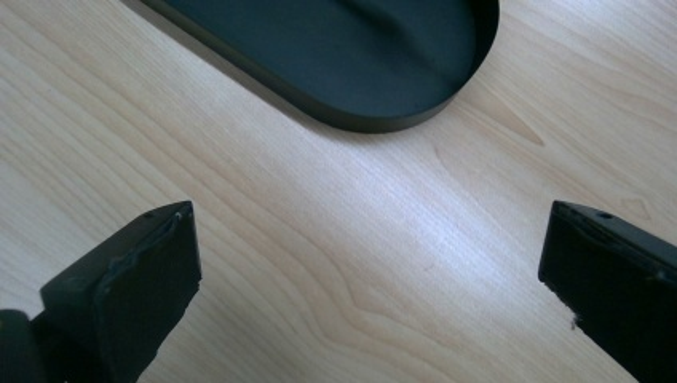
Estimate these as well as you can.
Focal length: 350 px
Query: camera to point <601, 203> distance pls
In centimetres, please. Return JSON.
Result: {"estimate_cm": 22.9}
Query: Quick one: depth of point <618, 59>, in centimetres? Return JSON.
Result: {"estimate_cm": 24.8}
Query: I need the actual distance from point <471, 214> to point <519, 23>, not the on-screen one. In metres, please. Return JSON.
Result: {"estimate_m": 0.146}
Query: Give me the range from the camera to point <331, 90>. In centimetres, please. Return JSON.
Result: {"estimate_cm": 23.0}
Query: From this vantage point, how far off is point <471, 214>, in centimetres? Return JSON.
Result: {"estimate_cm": 22.2}
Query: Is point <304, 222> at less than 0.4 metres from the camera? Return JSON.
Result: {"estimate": true}
